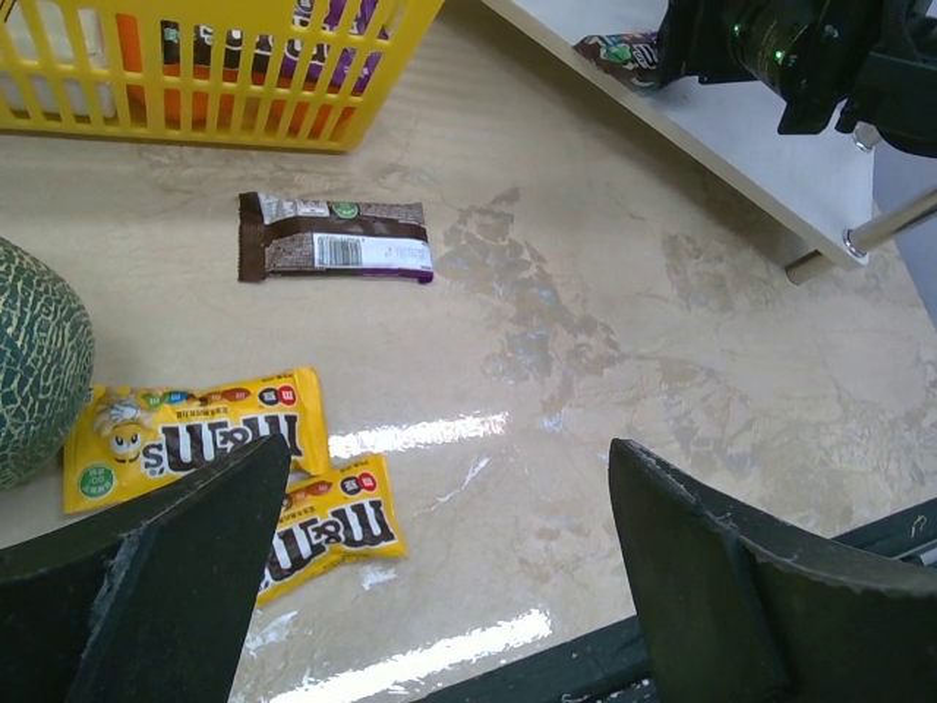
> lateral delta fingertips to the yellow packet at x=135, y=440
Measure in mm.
It's 164 mm left.
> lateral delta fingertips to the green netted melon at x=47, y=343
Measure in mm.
It's 158 mm left.
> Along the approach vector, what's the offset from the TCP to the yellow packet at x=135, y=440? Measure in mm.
Around 79 mm to go.
